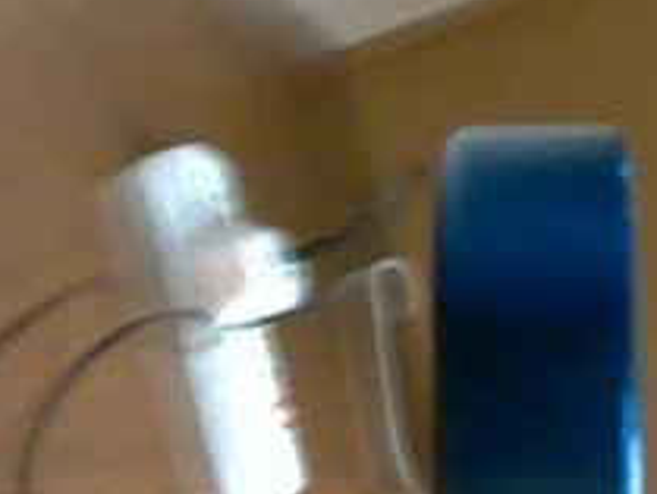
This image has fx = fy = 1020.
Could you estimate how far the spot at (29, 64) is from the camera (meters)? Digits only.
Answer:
0.537
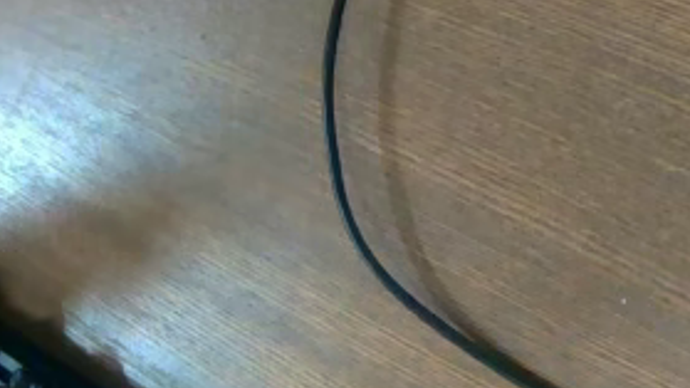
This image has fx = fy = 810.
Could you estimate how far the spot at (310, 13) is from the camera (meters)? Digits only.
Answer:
0.331
